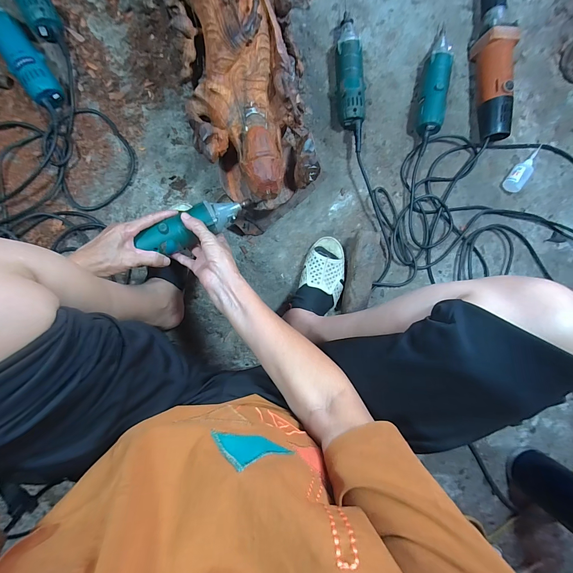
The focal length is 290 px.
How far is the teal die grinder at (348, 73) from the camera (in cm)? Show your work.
Opposite edges: (351, 18), (356, 151)
True size ~ 26.5 cm
Size in the image = sqrt((356 - 351)**2 + (151 - 18)**2) = 133 px
Depth = focal length * true size / size in the image = 290 * 26.5 / 133 = 57.8 cm
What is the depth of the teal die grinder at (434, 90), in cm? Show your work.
Opposite edges: (442, 29), (426, 137)
True size ~ 22.2 cm
Size in the image = sqrt((442 - 426)**2 + (137 - 29)**2) = 109 px
Depth = focal length * true size / size in the image = 290 * 22.2 / 109 = 59.1 cm
